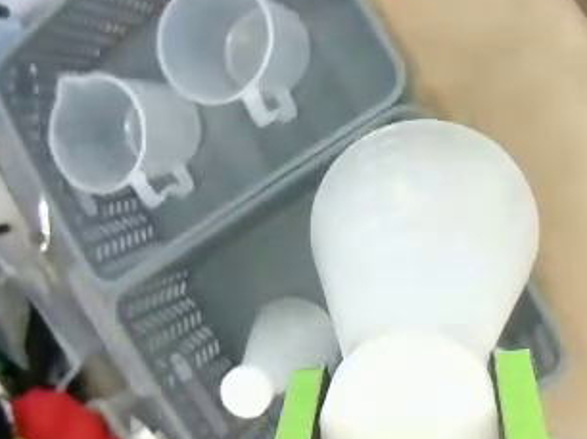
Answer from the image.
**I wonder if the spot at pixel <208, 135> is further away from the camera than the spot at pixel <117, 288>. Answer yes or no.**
yes

